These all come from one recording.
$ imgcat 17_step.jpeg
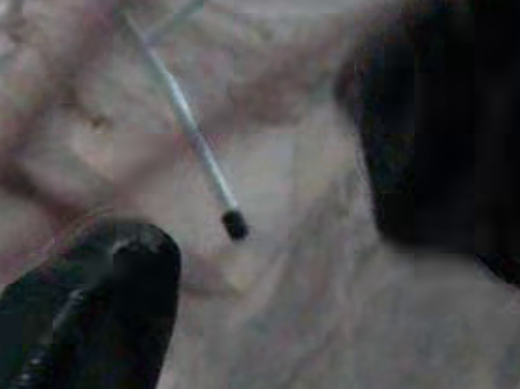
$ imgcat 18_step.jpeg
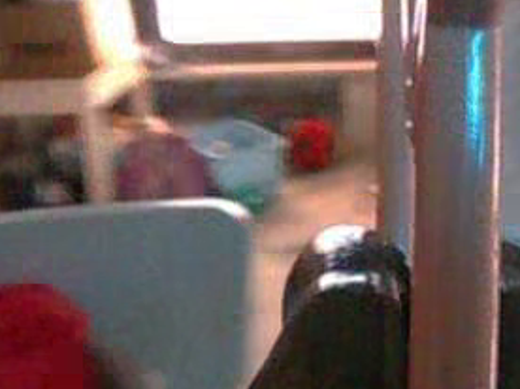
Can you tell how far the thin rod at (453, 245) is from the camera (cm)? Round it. 6cm
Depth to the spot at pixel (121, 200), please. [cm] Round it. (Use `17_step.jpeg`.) 99cm
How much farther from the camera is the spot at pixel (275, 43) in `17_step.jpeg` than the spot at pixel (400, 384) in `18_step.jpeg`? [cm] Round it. 101cm
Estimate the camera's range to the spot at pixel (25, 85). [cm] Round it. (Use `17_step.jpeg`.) 114cm
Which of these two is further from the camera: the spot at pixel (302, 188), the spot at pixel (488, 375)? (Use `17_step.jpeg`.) the spot at pixel (302, 188)
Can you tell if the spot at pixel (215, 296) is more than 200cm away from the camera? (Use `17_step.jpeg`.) no
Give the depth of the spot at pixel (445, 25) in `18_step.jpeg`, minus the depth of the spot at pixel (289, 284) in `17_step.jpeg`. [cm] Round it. -81cm
